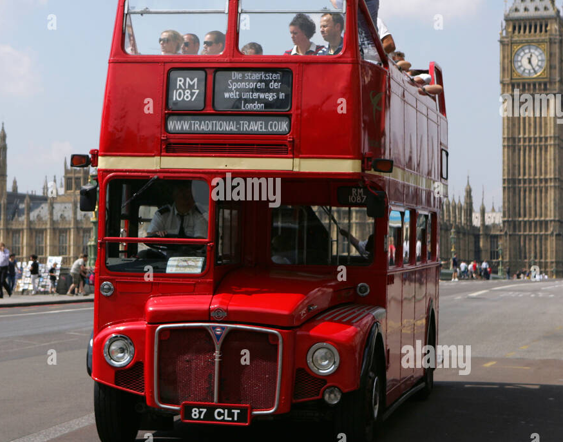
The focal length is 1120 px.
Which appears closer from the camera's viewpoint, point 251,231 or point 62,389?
point 251,231

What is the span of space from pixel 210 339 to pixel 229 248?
1001 millimetres

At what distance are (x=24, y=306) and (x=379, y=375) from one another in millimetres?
25652

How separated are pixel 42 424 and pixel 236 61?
3599 mm

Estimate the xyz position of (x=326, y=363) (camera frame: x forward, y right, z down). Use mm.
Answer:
(7730, 313, 986)

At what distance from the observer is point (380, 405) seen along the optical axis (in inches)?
345

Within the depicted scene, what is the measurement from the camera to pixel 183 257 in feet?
27.1

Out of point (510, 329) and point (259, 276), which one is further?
point (510, 329)

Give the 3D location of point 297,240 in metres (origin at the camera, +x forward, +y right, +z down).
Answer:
(9.01, 0.13, 0.15)

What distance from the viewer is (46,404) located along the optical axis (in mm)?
10840

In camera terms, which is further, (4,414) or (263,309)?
(4,414)

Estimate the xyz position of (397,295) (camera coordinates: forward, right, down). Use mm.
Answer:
(9850, 1015, 654)

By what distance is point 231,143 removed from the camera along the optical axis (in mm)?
8351

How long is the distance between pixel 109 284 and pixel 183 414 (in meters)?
1.23

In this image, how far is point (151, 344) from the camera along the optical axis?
7.84 meters

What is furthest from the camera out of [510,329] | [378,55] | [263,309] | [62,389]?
[510,329]

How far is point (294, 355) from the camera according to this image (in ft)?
25.3

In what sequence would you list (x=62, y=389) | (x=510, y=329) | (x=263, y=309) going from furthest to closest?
1. (x=510, y=329)
2. (x=62, y=389)
3. (x=263, y=309)

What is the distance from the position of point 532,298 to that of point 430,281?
2604 centimetres

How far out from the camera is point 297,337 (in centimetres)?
774

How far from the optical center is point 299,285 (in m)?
8.29

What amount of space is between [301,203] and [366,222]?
0.57 meters

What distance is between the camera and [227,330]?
773cm
